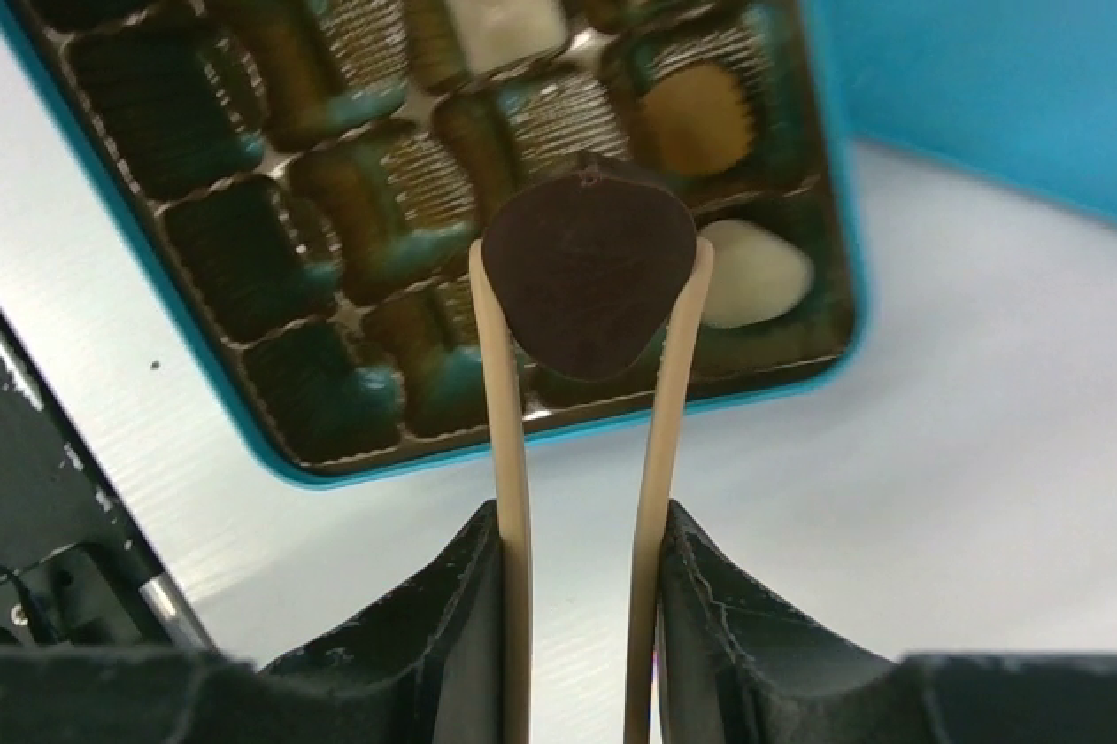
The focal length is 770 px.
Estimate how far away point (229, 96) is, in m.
0.219
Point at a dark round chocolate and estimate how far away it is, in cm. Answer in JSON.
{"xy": [592, 238], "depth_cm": 11.1}
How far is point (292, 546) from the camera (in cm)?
29.9
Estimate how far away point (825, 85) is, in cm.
20.9
